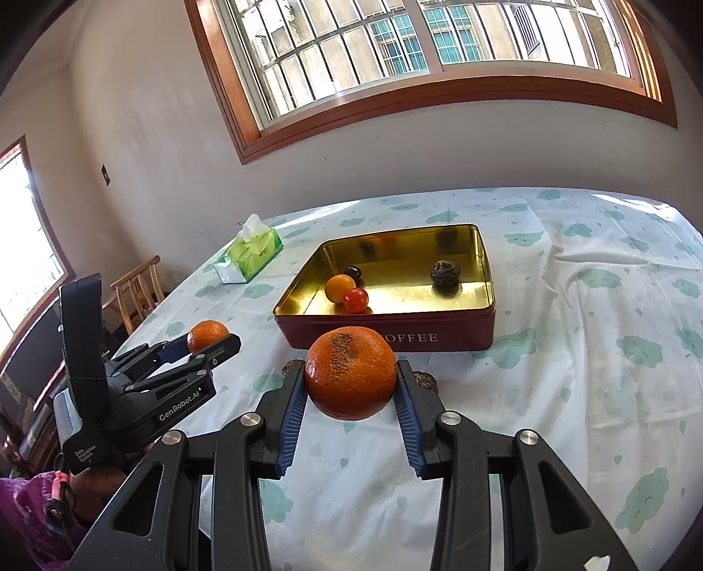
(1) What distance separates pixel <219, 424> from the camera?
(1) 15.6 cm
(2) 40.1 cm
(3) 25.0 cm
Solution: 3
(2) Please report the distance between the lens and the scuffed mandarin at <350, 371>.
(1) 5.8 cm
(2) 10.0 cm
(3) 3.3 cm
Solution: 2
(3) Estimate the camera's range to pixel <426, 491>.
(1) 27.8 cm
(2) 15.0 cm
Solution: 2
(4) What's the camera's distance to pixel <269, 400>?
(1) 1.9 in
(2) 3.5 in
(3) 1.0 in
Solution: 2
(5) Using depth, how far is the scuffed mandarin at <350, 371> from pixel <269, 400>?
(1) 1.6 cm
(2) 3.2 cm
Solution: 2
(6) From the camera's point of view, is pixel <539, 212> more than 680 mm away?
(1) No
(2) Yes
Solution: 1
